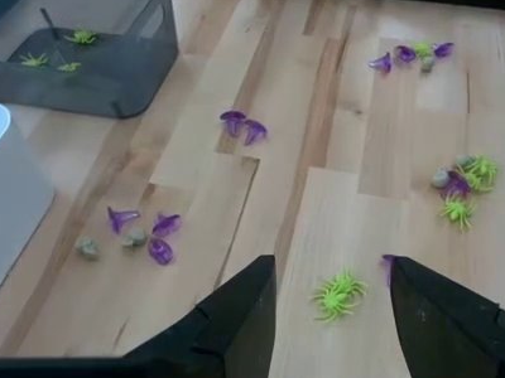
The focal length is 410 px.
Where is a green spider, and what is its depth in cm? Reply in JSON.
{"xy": [458, 209], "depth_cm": 32.6}
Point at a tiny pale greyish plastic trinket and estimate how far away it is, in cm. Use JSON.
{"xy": [85, 243], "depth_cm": 30.6}
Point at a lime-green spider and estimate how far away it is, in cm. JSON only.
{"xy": [335, 295], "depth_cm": 28.4}
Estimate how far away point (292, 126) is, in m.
0.380
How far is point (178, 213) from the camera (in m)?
0.328
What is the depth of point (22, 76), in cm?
36.4
